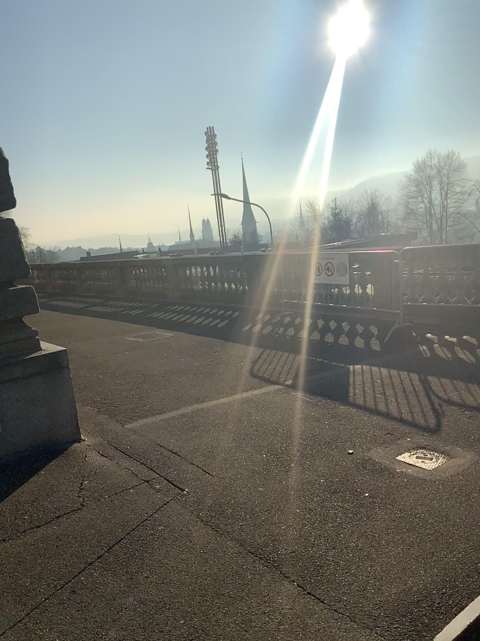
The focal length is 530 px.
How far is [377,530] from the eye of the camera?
258 centimetres

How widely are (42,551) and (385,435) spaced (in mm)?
2303

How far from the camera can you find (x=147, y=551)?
255cm

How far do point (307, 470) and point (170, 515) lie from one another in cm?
90

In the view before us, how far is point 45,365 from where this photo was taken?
390 cm

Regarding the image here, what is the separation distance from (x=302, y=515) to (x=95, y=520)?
1117mm

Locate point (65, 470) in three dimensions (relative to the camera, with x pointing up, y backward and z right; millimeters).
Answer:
(-1033, -3475, -1143)

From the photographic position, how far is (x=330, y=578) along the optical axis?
7.40ft

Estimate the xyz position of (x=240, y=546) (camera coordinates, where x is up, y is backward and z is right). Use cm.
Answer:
(-112, -254, 1)

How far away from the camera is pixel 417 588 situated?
7.05 feet

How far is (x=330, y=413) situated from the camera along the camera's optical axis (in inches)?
171

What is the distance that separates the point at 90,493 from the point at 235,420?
138cm

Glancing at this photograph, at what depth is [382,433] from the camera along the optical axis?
3766 mm

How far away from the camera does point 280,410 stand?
173 inches

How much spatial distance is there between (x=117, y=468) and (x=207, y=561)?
1.23 m

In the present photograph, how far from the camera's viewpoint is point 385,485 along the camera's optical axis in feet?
9.87

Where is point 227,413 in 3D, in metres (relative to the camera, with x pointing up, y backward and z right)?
(-0.83, -4.42, -0.10)
